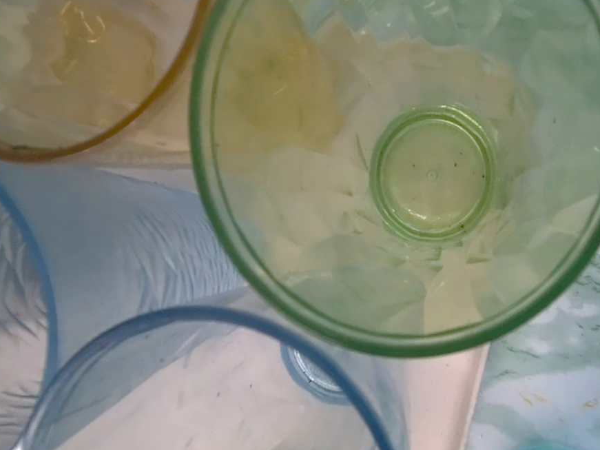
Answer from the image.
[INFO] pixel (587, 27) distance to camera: 78 mm
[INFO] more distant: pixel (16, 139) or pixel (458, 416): pixel (458, 416)
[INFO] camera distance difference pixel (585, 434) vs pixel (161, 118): 94 mm
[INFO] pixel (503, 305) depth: 81 mm
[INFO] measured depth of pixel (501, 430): 210 mm
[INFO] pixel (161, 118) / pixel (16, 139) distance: 30 mm
